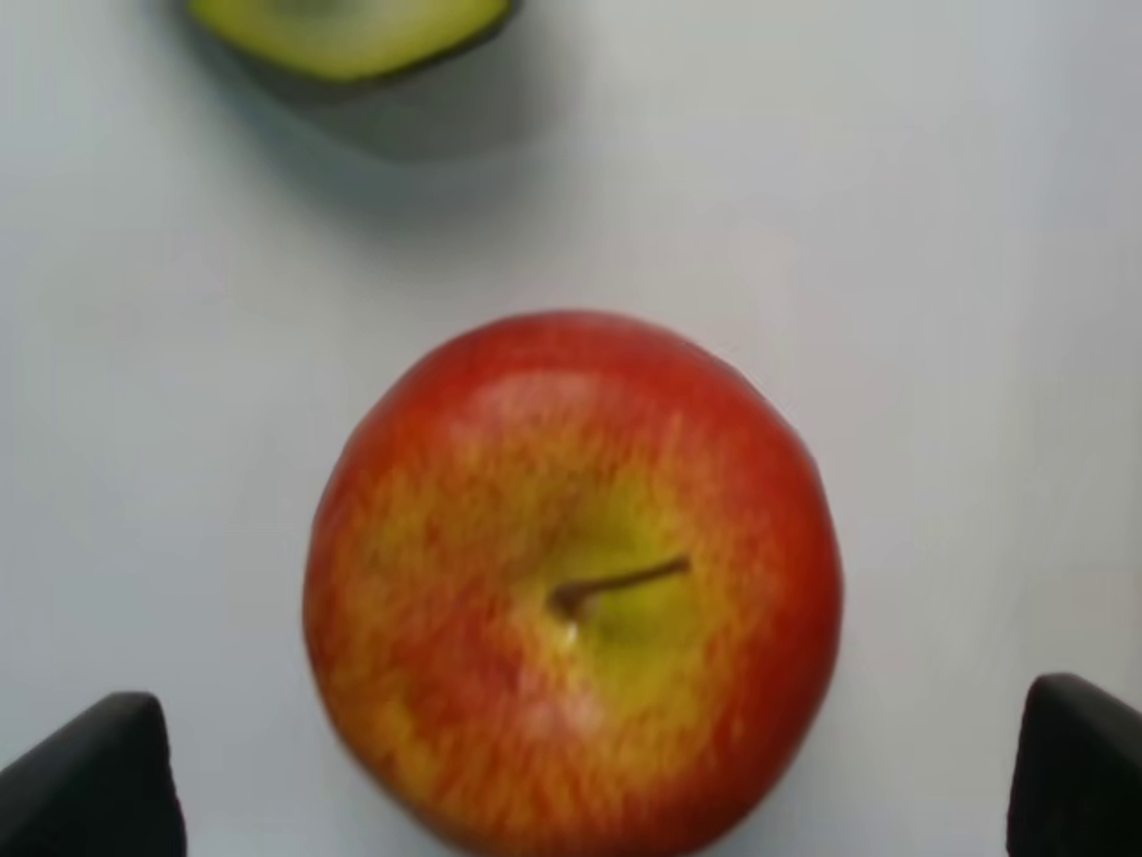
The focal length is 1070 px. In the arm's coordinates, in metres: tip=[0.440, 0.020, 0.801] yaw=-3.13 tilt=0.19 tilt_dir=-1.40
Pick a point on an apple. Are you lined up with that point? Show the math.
Apple: pixel (571, 582)
Spot straight below the gripper: (606, 649)
Offset right in the picture ≈ -0.005 m
Offset up in the picture ≈ 0.007 m
Picture right, in the arm's axes = (cos(yaw), sin(yaw)) = (cos(-3.13), sin(-3.13)) = (-1.000, -0.012)
Picture up, in the arm's axes = (-sin(yaw), cos(yaw)) = (0.012, -1.000)
Move = offset right × picture right + offset up × picture up = -0.005 × (-1.000, -0.012) + 0.007 × (0.012, -1.000) = (0.005, -0.007) m
New position = tip + move = (0.440, 0.020) + (0.005, -0.007) = (0.445, 0.013) m
Length of the move = √(0.005² + (-0.007)²) = 0.009 m
Lined up (within 0.02 m)? 0.009 < 0.02, so yes
